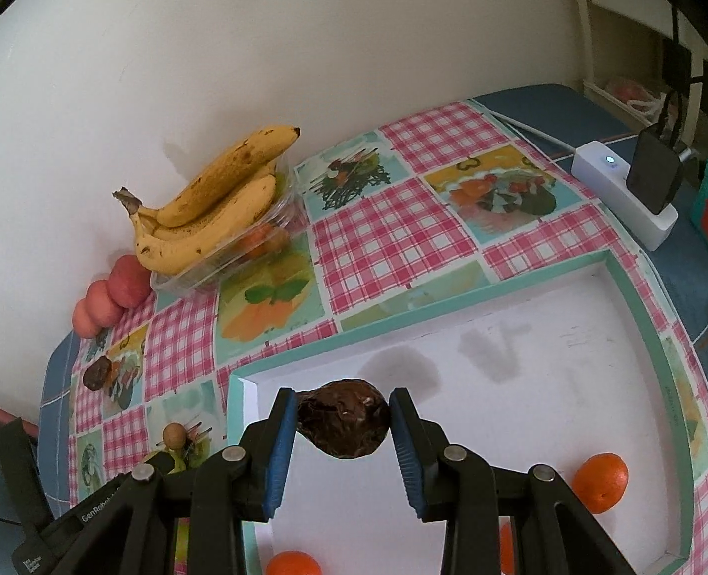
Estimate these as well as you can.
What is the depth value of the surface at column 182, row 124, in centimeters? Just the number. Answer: 30.2
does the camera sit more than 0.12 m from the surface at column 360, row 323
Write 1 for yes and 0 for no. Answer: 1
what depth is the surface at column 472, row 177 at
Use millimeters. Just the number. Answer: 270
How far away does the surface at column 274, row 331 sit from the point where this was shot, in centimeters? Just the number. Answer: 24.9
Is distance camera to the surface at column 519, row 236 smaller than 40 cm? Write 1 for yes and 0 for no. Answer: 1
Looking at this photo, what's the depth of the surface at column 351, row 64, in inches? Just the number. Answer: 11.9
